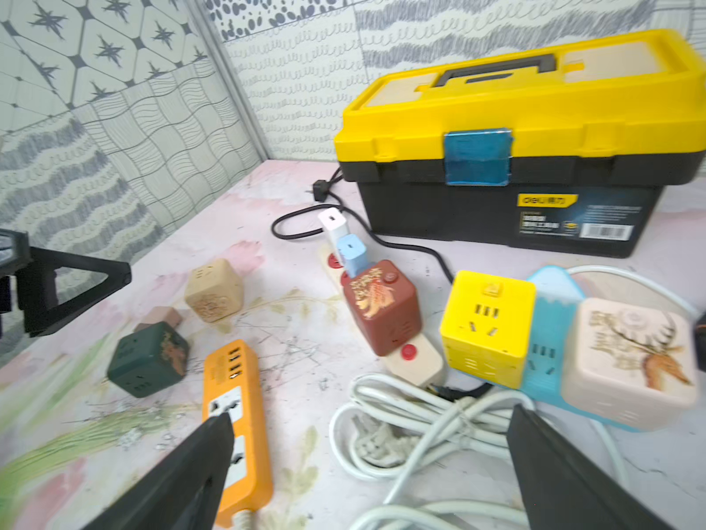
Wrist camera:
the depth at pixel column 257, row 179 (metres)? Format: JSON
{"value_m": 0.769}
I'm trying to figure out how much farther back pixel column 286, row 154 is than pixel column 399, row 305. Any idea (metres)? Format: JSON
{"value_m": 0.586}
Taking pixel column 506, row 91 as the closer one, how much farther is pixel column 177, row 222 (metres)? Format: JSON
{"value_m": 0.456}
